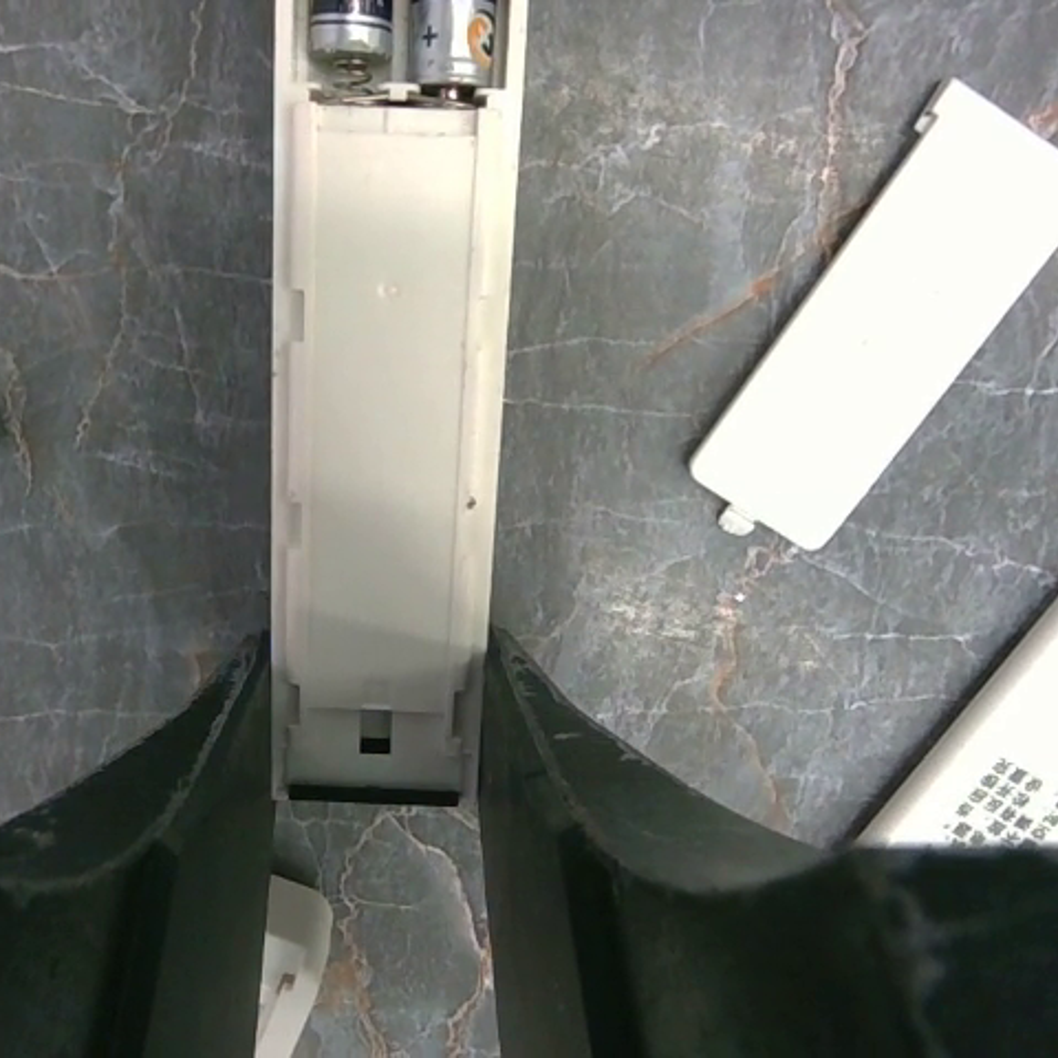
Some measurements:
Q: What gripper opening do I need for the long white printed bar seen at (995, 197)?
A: 2.3 centimetres
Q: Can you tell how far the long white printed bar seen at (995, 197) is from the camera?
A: 12.6 centimetres
